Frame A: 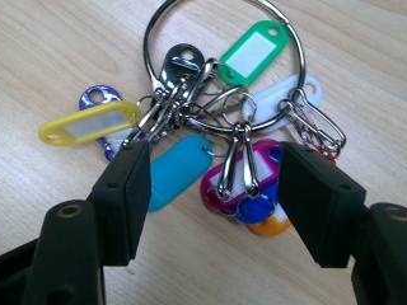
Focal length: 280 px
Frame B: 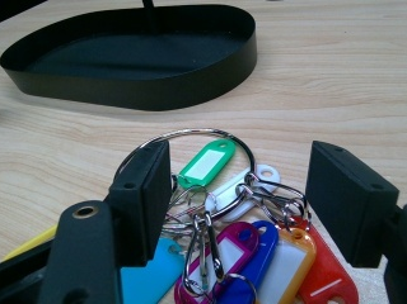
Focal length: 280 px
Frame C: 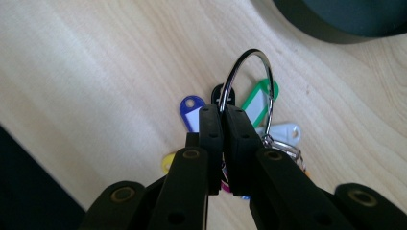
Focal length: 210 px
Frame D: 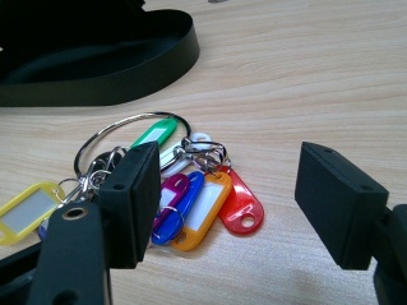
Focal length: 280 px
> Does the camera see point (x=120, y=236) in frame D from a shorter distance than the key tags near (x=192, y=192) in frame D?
yes
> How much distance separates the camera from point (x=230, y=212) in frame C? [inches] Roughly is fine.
approx. 8 in
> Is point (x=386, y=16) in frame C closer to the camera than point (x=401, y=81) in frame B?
yes
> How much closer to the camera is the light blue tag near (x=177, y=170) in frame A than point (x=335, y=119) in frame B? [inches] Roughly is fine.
2 in
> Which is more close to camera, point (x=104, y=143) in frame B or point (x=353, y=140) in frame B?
point (x=353, y=140) in frame B
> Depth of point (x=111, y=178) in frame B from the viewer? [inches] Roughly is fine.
approx. 7 in
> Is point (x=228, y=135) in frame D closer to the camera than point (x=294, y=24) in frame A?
no
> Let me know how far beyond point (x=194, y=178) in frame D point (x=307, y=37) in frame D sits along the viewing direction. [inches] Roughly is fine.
approx. 4 in
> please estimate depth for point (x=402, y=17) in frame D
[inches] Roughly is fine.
approx. 10 in
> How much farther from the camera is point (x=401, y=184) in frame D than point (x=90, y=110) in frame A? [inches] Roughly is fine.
1 in
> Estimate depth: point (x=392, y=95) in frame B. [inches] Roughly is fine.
approx. 7 in
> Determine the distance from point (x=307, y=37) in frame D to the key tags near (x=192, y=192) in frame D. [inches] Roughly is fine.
approx. 8 in
